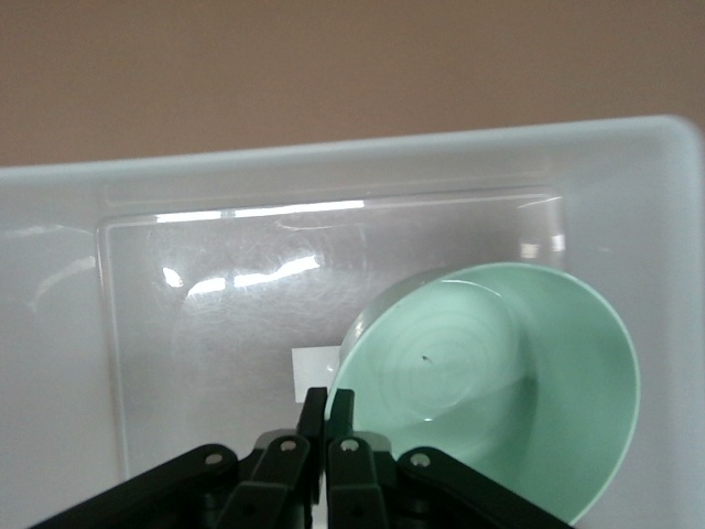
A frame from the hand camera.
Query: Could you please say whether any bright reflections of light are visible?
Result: Yes, there are bright reflections.
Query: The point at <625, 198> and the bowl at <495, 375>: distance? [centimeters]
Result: 10.8
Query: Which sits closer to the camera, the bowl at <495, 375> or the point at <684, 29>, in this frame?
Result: bowl at <495, 375>
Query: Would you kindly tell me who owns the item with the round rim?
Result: Sorry, the photo can't show that.
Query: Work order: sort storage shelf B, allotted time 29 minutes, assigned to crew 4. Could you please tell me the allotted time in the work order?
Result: 29 minutes
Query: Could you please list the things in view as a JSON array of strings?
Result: ["mint green cup", "translucent plastic bin", "black gripper", "small white patch", "brown surface"]
